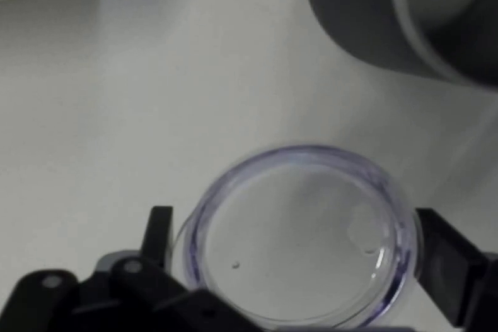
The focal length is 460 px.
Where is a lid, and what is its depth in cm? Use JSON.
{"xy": [297, 240], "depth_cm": 27.7}
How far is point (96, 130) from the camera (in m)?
0.244
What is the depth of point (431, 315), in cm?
30.2
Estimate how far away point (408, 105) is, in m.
0.248
